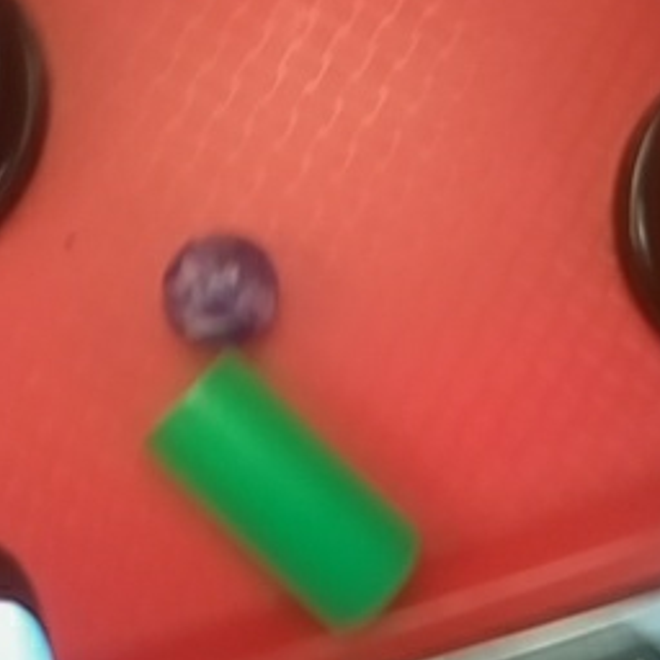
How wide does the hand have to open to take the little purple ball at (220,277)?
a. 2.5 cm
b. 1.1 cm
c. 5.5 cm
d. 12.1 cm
a
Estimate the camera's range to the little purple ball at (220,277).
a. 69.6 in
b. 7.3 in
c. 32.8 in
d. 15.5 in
b
